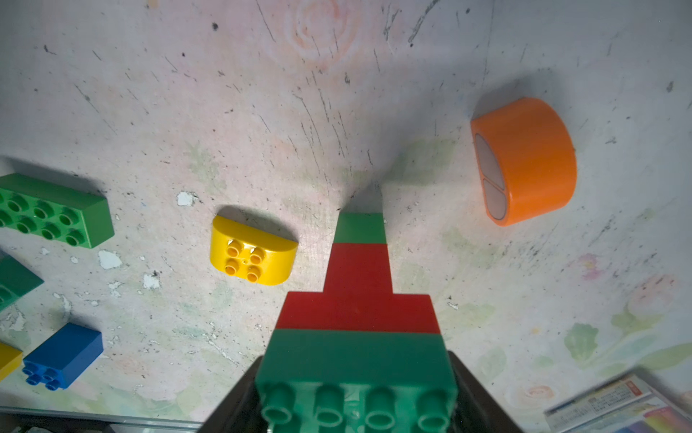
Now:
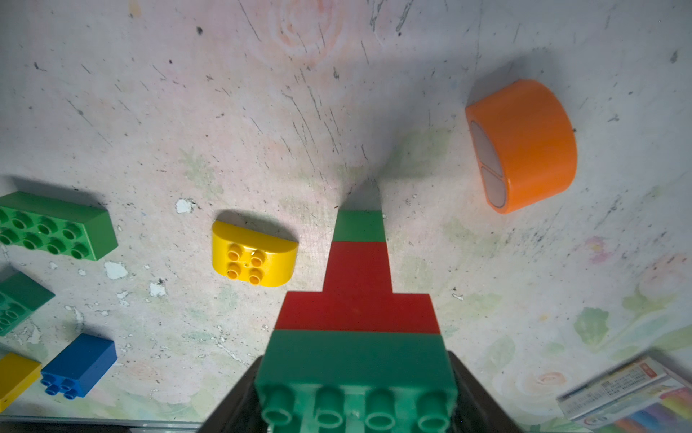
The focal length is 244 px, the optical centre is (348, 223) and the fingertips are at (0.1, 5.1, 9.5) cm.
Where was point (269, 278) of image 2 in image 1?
[266, 276]
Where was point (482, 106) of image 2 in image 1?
[487, 120]
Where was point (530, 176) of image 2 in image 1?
[530, 191]
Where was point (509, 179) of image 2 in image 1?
[510, 193]
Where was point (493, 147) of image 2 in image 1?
[496, 160]
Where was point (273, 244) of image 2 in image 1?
[273, 242]
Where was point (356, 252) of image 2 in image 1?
[358, 254]
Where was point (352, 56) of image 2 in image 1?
[364, 63]
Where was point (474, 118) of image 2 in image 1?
[479, 131]
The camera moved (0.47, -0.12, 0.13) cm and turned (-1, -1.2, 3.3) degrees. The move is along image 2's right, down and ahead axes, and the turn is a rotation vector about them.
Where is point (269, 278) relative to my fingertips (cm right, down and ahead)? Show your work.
Match in image 1: (266, 276)
Lens distortion: small
With the camera's turn undone = (266, 276) rotated by (1, 1.2, -3.3) degrees = (275, 276)
Shift in x = 275 - 269 = 6 px, too small to triangulate
Depth by eye ≈ 18.5 cm
Right of the camera ≈ -6.1 cm
Down from the camera ≈ 3.9 cm
Offset = (right, down, depth) - fingertips = (-6.1, 3.9, 18.5) - (0.1, 5.1, 9.5) = (-6.2, -1.2, 9.0) cm
Between the fingers? no
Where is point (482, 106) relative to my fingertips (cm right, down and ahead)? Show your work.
Match in image 1: (487, 120)
Lens distortion: small
With the camera's turn undone = (487, 120) rotated by (1, 1.2, -3.3) degrees = (489, 105)
Shift in x = 489 - 482 = 7 px, too small to triangulate
Depth by eye ≈ 13.3 cm
Right of the camera ≈ 7.3 cm
Down from the camera ≈ -6.0 cm
Offset = (right, down, depth) - fingertips = (7.3, -6.0, 13.3) - (0.1, 5.1, 9.5) = (7.2, -11.1, 3.8) cm
Between the fingers? no
